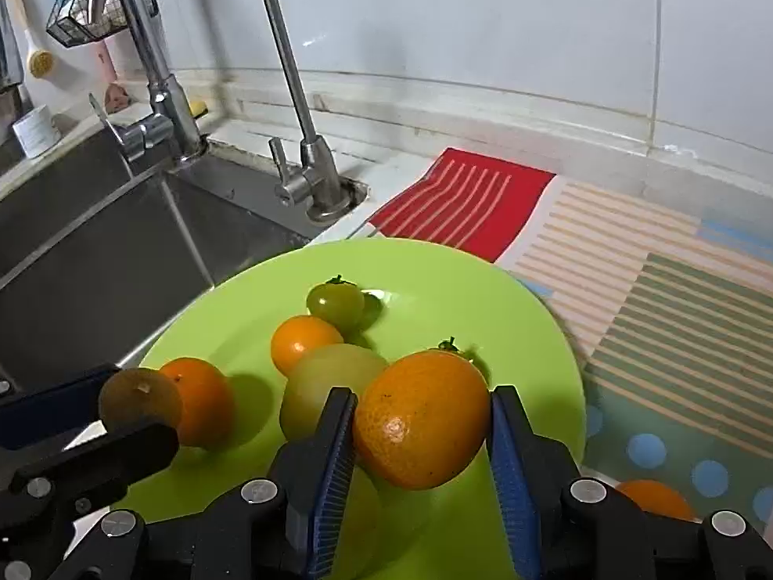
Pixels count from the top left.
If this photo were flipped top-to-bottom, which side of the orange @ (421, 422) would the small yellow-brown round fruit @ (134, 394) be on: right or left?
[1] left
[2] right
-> 1
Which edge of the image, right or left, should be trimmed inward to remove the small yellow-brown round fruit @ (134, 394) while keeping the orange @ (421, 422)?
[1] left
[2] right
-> 1
